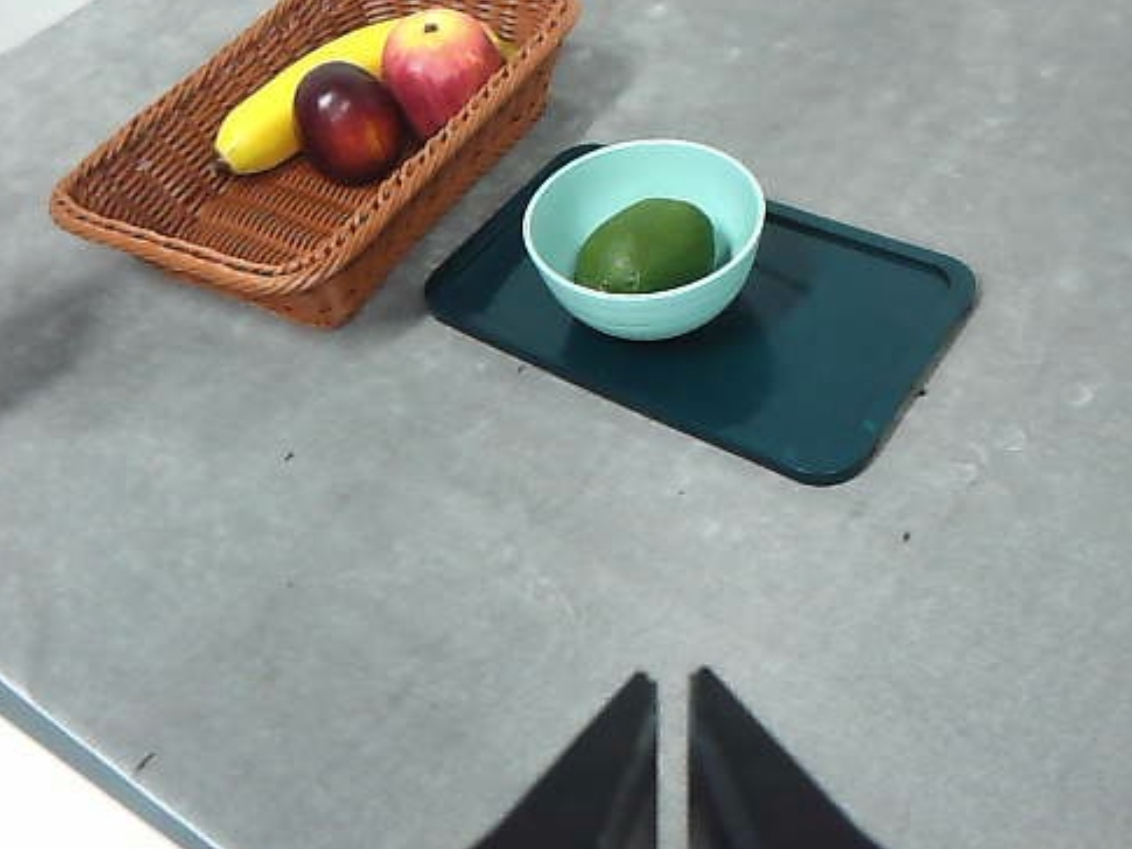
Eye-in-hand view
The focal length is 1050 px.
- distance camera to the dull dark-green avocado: 0.516 metres
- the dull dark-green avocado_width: 0.067 metres
